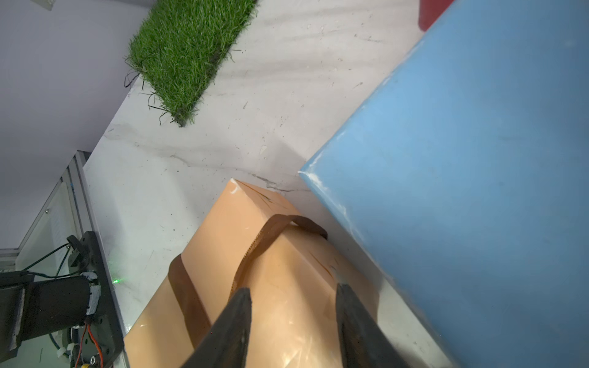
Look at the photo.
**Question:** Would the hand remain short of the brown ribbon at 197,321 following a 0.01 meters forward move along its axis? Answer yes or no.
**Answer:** Yes

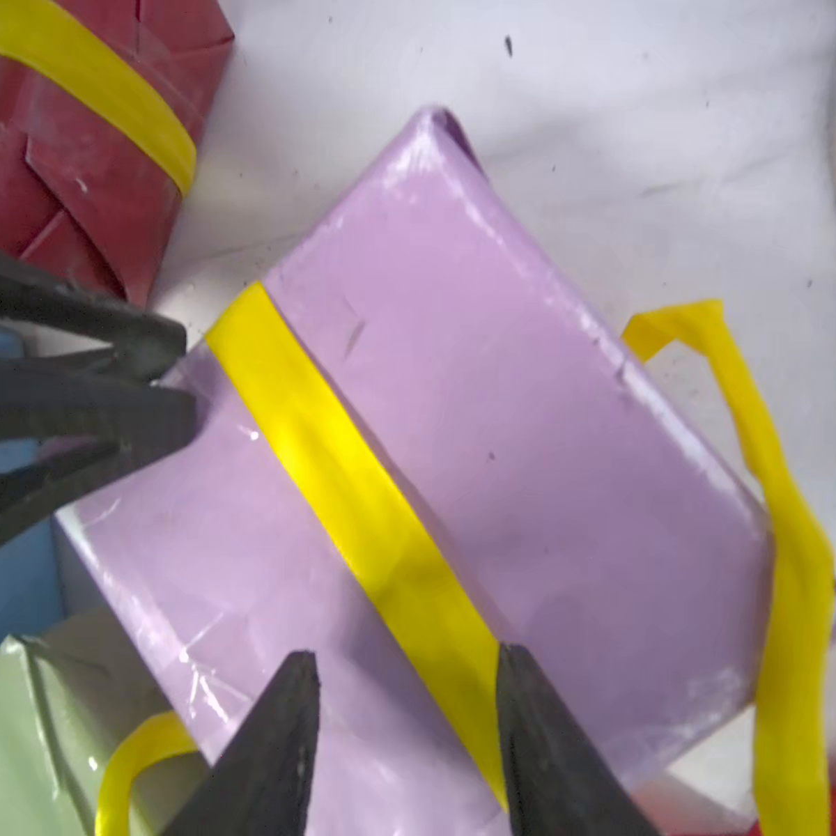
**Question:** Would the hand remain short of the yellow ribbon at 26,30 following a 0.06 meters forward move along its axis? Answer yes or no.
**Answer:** Yes

